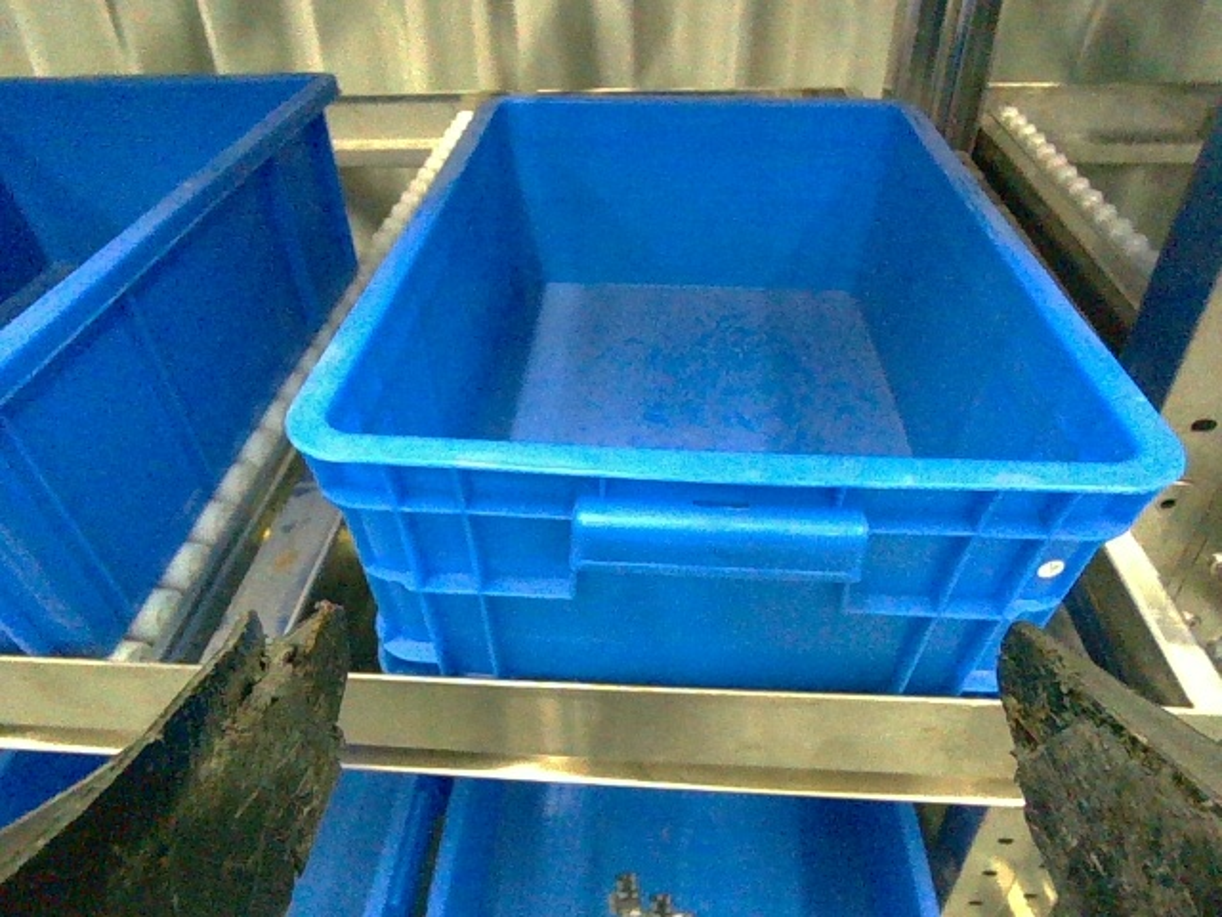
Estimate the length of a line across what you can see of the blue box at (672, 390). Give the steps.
Physical size ≈ 32.4 cm
Edges: (309, 380), (1147, 404)
Size in the image = √((1147 - 309)² + (404 - 380)²) = 838 px
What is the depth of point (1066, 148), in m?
0.976
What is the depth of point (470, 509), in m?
0.284
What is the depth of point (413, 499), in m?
0.288
